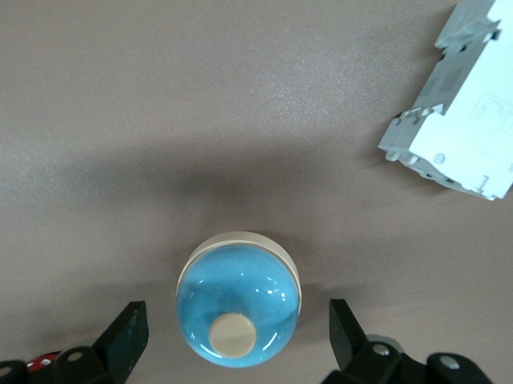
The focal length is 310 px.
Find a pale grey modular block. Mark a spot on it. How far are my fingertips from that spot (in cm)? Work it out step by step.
Where the fingertips would meet: pixel (237, 305), depth ~ 16.4 cm
Pale grey modular block: pixel (457, 136), depth ~ 11.4 cm
Forward = object depth - fingertip depth = 11.4 - 16.4 = -5.0 cm
Right of the fingertips ~ 8.4 cm
Down from the fingertips ~ -8.1 cm
Straight-line distance = sqrt(forward**2 + right**2 + down**2) = sqrt((-5.0)**2 + 8.4**2 + (-8.1)**2) = 12.7 cm
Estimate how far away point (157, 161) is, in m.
0.154
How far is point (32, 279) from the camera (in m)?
0.167
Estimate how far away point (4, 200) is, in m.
0.159
